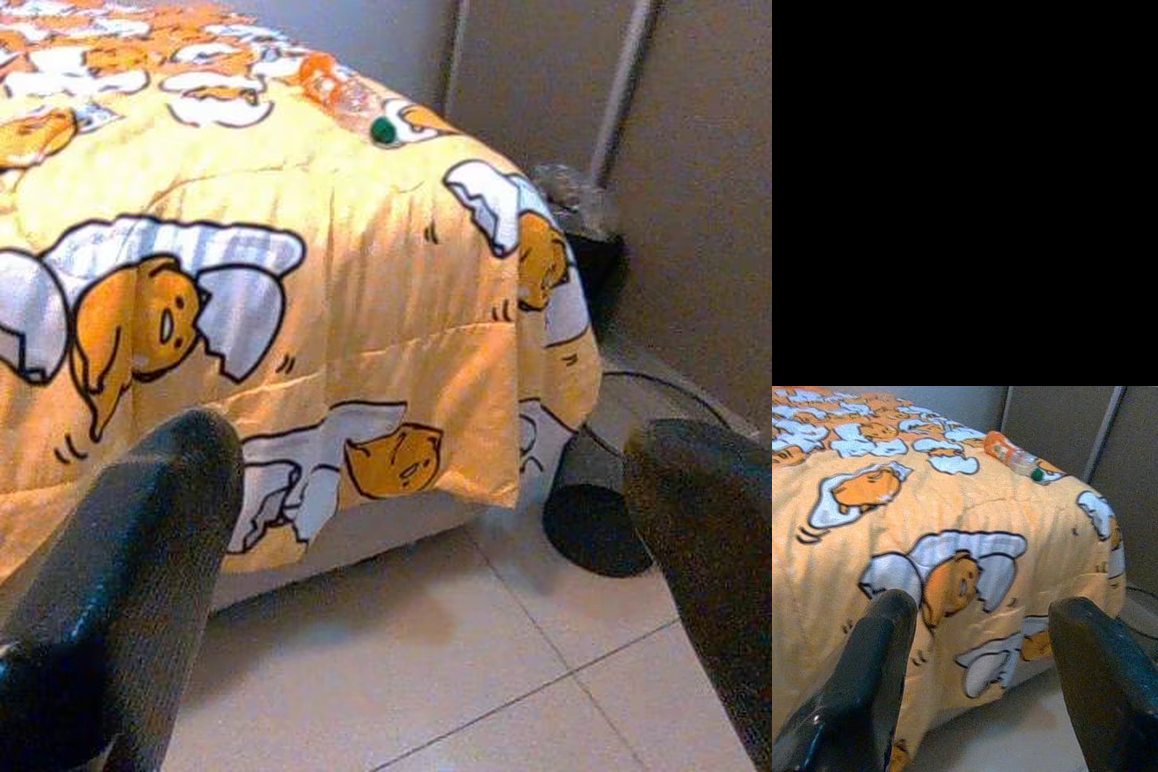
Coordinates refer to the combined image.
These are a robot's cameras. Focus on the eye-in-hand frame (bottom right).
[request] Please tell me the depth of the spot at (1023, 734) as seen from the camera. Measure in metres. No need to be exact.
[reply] 0.86 metres
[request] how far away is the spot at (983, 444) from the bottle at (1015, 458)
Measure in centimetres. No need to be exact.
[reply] 10 centimetres
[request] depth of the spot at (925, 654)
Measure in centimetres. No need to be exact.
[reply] 51 centimetres
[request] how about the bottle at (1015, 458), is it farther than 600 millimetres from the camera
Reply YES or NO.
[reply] YES
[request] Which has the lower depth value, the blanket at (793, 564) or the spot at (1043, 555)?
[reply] The blanket at (793, 564)
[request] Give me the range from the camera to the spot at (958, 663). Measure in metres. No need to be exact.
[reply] 0.62 metres
